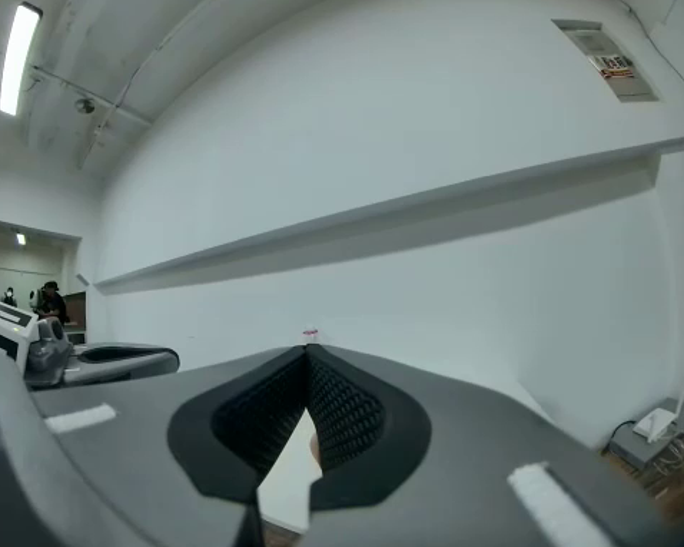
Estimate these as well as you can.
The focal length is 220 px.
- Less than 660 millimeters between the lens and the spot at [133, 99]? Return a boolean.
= False
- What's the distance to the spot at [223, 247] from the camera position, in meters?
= 0.958
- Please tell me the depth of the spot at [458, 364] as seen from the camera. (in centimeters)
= 74.6
